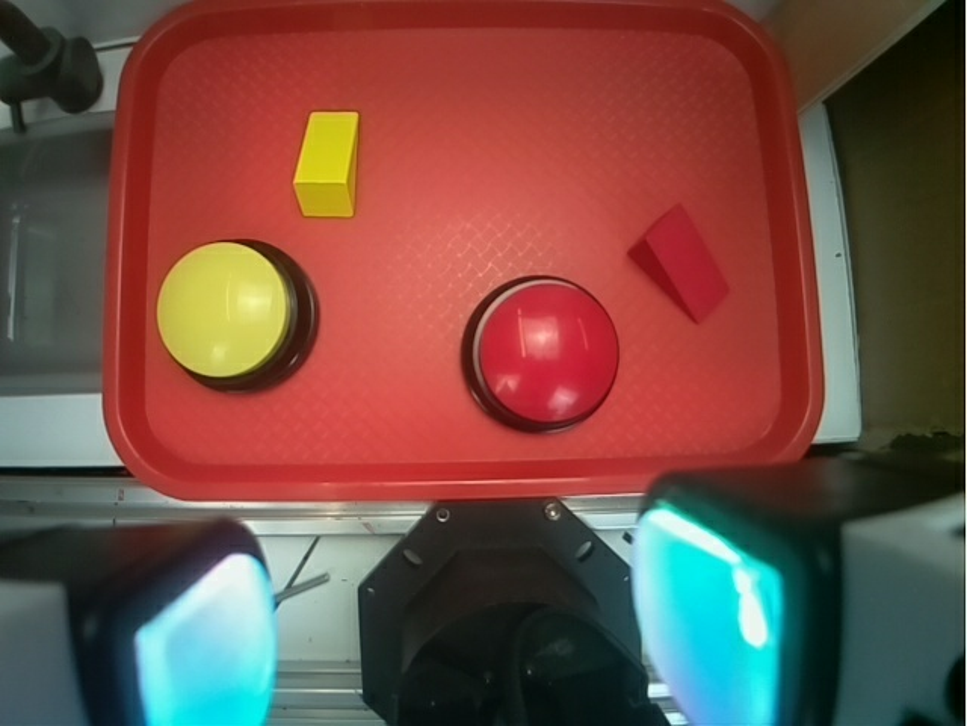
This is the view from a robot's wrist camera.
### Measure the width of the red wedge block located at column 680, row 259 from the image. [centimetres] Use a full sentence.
The real-world width of the red wedge block located at column 680, row 259 is close to 3.8 cm.

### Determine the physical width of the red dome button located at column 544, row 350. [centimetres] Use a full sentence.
The red dome button located at column 544, row 350 has a width of 8.4 cm.

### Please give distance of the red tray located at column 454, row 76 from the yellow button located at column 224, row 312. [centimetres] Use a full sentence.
The red tray located at column 454, row 76 and the yellow button located at column 224, row 312 sit about 19.9 cm from each other.

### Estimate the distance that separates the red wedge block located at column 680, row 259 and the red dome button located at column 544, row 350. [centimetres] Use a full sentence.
The estimated distance from the red dome button located at column 544, row 350 to the red wedge block located at column 680, row 259 is 10.5 cm.

